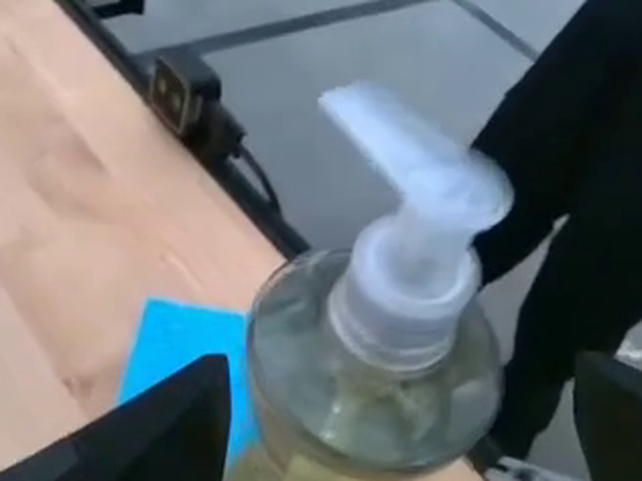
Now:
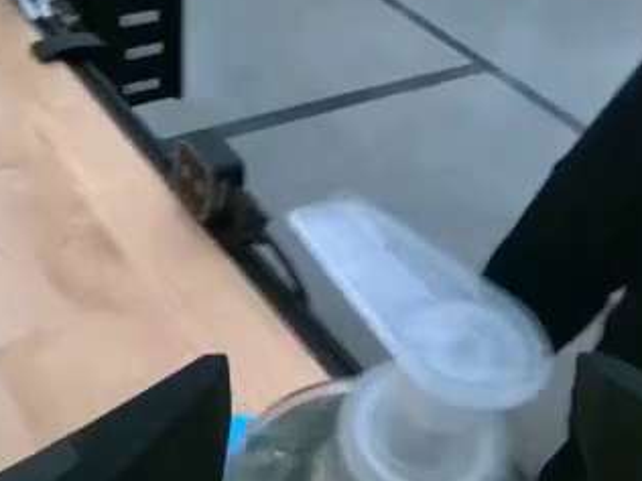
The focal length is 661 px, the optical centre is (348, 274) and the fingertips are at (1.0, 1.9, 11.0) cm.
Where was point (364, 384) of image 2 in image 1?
[369, 231]
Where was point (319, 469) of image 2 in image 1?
[335, 301]
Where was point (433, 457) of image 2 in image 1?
[425, 280]
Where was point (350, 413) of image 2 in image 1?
[362, 248]
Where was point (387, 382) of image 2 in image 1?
[390, 225]
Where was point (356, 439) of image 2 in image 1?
[368, 266]
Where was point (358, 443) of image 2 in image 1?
[370, 268]
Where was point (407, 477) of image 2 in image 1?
[406, 293]
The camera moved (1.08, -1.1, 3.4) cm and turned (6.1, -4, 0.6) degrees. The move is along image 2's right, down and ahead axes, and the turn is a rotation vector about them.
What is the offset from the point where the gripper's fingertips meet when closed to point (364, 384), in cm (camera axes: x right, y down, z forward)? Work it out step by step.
Same point in image 1: (369, 231)
Lens distortion: small
Corrected for the turn = (369, 231) rotated by (-6.1, 4, -0.6) degrees = (415, 301)
Disparity in y = 301 − 384 = -83 px
Pixels from centre = 301 − 274 = 27 px
Depth = (focal length × move down − pixels from centre × move ahead) / disparity = (661 × (-1.1) − 27 × 3.4) / (-83) = (-727.1 − 91.8) / (-83) = -818.9 / (-83) = 9.9 cm
Right of the camera = (x − centre x) × depth / focal length = (364 − 348) × 9.9 / 661 = 0.2 cm
Down from the camera = (y − centre y) × depth / focal length = (384 − 274) × 9.9 / 661 = 1.6 cm
Offset = (right, down, depth) − fingertips = (0.2, 1.6, 9.9) − (1.0, 1.9, 11.0) = (-0.8, -0.3, -1.1) cm
Between the fingers? yes
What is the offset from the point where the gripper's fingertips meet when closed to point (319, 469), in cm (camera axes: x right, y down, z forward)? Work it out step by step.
Same point in image 1: (335, 301)
Lens distortion: small
Corrected for the turn = (335, 301) rotated by (-6.1, 4, -0.6) degrees = (382, 372)
Disparity in y = 372 − 469 = -97 px
Pixels from centre = 372 − 274 = 98 px
Depth = (focal length × move down − pixels from centre × move ahead) / disparity = (661 × (-1.1) − 98 × 3.4) / (-97) = (-727.1 − 333.2) / (-97) = -1060.3 / (-97) = 10.9 cm
Right of the camera = (x − centre x) × depth / focal length = (319 − 348) × 10.9 / 661 = -0.5 cm
Down from the camera = (y − centre y) × depth / focal length = (469 − 274) × 10.9 / 661 = 3.2 cm
Offset = (right, down, depth) − fingertips = (-0.5, 3.2, 10.9) − (1.0, 1.9, 11.0) = (-1.5, 1.3, -0.1) cm
Between the fingers? maybe
